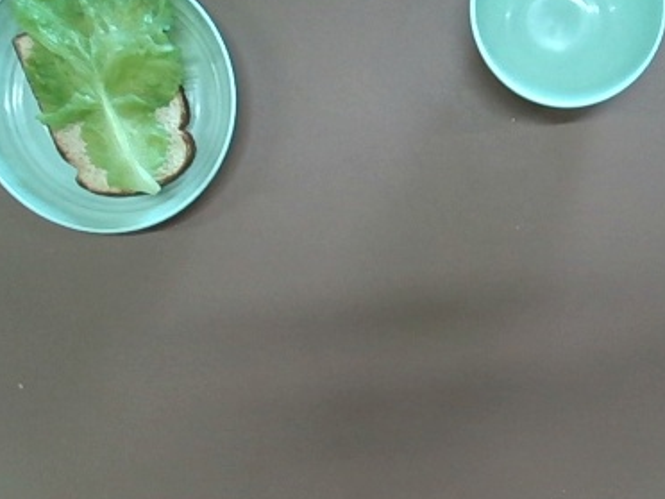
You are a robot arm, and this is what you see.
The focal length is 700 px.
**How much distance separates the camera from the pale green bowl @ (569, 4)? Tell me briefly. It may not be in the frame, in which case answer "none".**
The camera sees the pale green bowl @ (569, 4) at a depth of 48.7 centimeters.

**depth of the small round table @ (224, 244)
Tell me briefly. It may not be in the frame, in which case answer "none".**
none

